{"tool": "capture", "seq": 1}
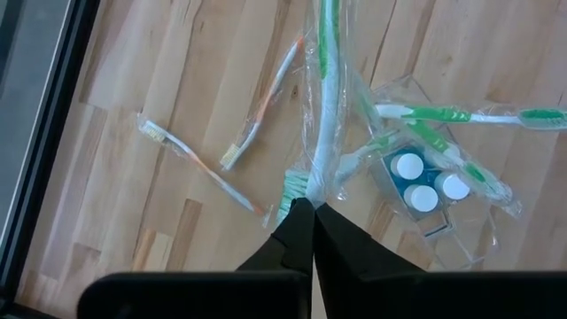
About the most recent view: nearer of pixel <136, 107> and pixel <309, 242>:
pixel <309, 242>
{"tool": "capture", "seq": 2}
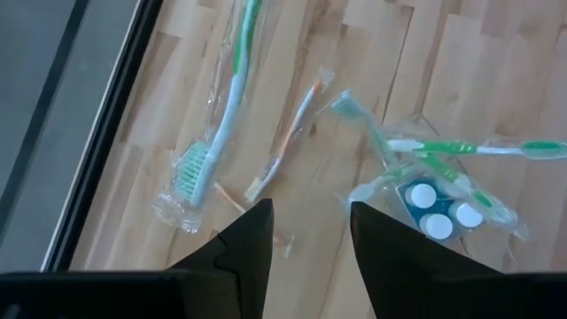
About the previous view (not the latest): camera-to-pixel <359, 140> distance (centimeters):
33.7
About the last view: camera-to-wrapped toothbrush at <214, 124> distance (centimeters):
39.7
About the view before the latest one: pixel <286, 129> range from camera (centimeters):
34.8
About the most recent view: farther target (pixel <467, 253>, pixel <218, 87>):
pixel <218, 87>
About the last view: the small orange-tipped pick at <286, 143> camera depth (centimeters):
37.7
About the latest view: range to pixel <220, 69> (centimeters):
40.6
